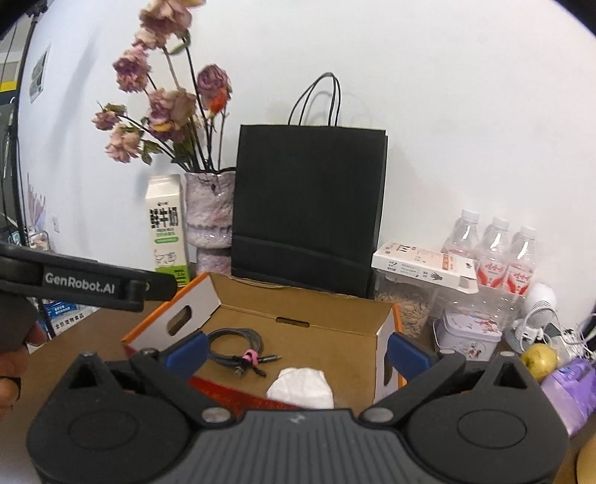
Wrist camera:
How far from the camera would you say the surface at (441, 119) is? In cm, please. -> In this image, the depth of the surface at (441, 119) is roughly 38 centimeters.
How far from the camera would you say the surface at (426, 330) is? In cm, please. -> In this image, the depth of the surface at (426, 330) is roughly 46 centimeters.
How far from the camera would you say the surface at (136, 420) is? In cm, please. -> In this image, the depth of the surface at (136, 420) is roughly 5 centimeters.
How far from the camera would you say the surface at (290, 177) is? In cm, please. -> In this image, the depth of the surface at (290, 177) is roughly 42 centimeters.
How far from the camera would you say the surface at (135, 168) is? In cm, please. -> In this image, the depth of the surface at (135, 168) is roughly 69 centimeters.
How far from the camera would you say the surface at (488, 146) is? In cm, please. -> In this image, the depth of the surface at (488, 146) is roughly 36 centimeters.
